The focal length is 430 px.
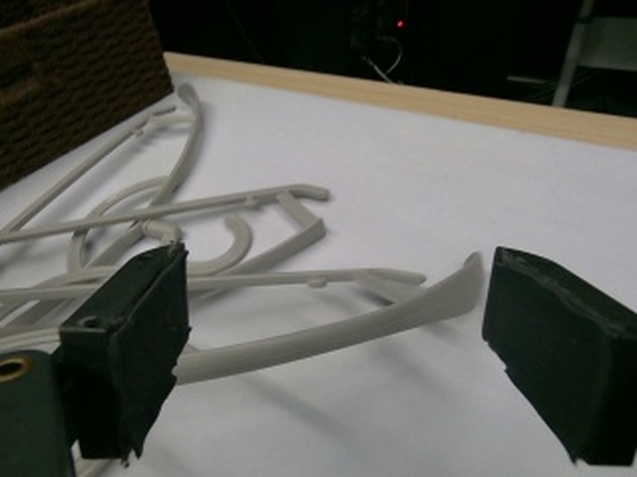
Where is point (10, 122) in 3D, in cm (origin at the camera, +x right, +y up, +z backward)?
(-28.1, 10.7, -37.7)

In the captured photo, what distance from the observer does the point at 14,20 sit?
380 mm

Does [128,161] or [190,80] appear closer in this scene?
[128,161]

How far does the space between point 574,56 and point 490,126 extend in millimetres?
1131

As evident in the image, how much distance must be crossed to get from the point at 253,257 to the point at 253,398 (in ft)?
0.34

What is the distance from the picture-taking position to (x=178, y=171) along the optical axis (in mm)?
370

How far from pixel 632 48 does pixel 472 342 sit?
5.109 feet

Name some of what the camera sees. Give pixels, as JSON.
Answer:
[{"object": "hanger", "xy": [351, 324]}]

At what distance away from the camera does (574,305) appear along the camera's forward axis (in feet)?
0.25

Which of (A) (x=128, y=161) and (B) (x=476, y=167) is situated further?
(A) (x=128, y=161)

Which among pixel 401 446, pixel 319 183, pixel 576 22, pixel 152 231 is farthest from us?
pixel 576 22

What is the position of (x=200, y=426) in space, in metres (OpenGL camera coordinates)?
(-0.059, -0.093, -0.211)

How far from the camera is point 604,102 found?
5.724ft

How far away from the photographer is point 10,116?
0.38m

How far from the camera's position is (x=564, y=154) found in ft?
1.12

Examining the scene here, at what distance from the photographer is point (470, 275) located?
246mm

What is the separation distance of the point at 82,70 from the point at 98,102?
1.34 inches

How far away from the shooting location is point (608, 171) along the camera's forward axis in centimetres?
32.2
